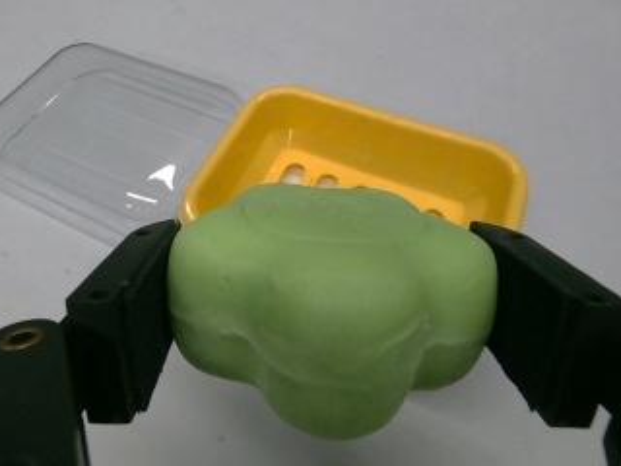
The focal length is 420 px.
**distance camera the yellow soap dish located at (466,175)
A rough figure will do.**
~19 centimeters

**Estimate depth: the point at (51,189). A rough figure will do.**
~22 centimeters

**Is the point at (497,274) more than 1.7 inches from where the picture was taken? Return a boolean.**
True

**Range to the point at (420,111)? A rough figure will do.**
~24 centimeters

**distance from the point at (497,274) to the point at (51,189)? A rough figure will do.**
~22 centimeters

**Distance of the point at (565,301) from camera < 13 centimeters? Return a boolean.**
True

